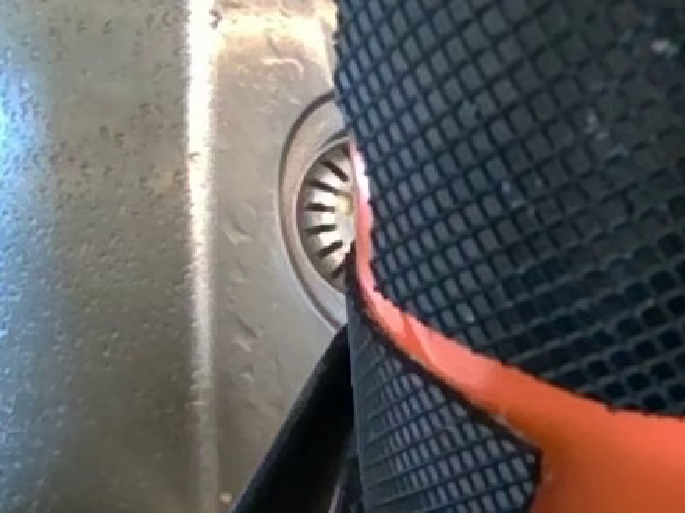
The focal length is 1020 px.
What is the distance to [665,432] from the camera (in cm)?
6.5

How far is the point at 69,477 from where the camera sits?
52.5 centimetres

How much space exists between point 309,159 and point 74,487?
20.9 cm

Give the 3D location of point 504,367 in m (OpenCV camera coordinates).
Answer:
(0.011, 0.008, 0.069)

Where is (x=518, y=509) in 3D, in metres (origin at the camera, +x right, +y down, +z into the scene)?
(0.013, 0.018, 0.071)

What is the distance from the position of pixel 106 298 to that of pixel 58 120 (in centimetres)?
8.9

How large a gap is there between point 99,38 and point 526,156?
1.399 feet

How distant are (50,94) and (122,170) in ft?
0.160

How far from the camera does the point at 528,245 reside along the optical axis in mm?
65

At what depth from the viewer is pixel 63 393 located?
19.97 inches

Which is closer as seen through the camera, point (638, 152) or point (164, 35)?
point (638, 152)

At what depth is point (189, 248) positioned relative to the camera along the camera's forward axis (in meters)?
0.526

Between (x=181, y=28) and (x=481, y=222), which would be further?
(x=181, y=28)

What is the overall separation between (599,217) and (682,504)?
22 mm

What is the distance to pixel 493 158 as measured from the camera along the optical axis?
64mm

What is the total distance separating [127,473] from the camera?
0.547 m

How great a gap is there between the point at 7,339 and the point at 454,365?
0.436m

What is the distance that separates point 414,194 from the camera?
70 millimetres

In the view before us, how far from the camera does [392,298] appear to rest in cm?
7.5

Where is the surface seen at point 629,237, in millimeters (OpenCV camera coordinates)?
(18, -1, 61)
